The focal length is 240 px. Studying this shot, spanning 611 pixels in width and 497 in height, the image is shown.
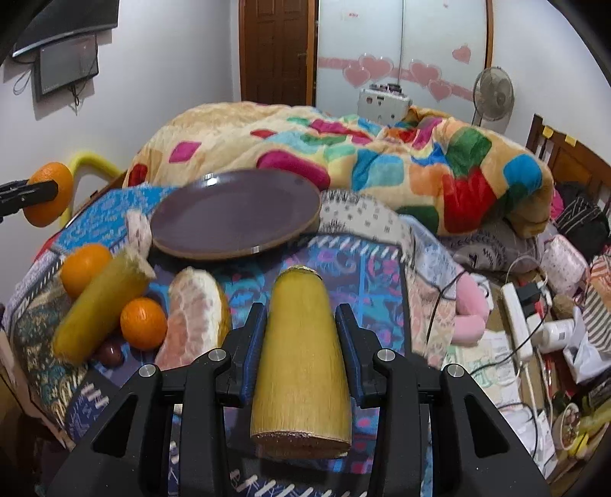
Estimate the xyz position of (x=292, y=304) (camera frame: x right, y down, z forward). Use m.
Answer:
(-0.003, 0.023, 0.107)

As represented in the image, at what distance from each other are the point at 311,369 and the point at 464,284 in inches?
17.18

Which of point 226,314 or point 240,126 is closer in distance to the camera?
point 226,314

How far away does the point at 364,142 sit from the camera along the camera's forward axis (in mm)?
584

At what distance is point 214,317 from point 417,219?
0.431 meters

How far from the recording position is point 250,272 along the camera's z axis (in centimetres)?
19.8

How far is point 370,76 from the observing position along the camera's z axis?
4.750 ft

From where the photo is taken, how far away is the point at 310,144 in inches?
22.81

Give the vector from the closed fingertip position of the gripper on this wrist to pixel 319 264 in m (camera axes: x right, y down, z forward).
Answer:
(0.016, -0.027, 0.074)

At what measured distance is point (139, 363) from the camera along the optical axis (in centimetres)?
12.5

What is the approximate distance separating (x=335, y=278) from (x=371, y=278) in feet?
0.101

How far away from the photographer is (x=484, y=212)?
0.374 m

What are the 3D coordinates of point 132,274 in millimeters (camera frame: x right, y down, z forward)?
(-115, 14, 134)

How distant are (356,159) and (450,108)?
175.3 cm

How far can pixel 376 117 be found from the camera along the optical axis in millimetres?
1376

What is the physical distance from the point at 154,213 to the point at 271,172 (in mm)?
166

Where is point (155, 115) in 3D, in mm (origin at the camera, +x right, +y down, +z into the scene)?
(-1048, -1016, 1280)

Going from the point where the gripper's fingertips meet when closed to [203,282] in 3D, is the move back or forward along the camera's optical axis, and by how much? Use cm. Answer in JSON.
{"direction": "forward", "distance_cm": 3.4}

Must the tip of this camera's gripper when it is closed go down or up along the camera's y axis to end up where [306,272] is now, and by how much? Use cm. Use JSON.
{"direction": "up", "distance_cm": 2.6}

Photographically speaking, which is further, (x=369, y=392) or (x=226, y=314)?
(x=226, y=314)

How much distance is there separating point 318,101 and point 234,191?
1.879m

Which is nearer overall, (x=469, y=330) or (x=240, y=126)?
(x=469, y=330)

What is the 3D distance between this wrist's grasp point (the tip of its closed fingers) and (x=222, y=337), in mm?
50

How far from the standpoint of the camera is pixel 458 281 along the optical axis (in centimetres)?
38.2

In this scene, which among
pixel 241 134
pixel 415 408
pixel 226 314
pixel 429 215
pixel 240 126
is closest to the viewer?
pixel 415 408

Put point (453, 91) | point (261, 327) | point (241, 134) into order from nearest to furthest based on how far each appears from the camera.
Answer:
point (261, 327)
point (241, 134)
point (453, 91)

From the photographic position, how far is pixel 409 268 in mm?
206
